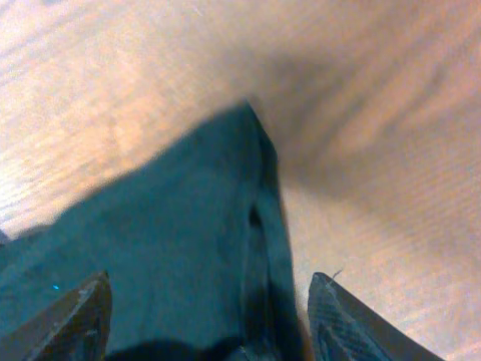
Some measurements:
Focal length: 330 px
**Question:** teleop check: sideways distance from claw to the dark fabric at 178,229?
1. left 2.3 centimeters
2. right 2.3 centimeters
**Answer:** 1

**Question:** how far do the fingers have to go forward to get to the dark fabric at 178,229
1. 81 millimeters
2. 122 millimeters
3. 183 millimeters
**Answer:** 2

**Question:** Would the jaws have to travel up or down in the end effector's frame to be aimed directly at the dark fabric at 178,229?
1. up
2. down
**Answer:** 2

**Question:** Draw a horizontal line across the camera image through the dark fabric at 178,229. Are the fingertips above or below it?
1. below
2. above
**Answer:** 1

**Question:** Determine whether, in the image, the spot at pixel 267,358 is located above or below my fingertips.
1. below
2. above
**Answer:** 1

